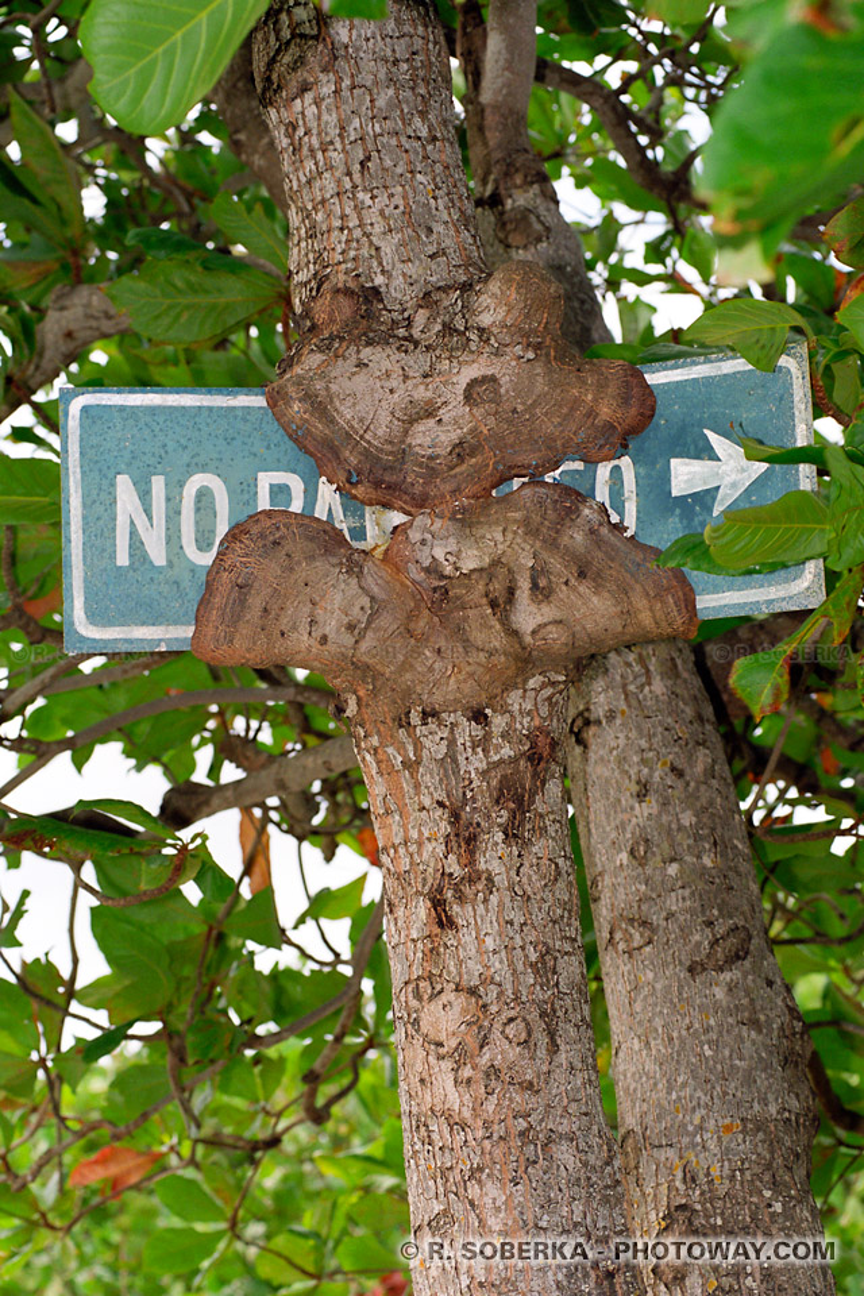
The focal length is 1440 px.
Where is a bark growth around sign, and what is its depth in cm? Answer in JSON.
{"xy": [439, 600], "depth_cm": 108.5}
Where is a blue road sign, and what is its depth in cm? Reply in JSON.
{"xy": [250, 466], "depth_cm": 119.4}
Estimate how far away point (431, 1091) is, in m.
1.065
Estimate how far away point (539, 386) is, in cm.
110.4
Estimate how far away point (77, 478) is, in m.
1.185
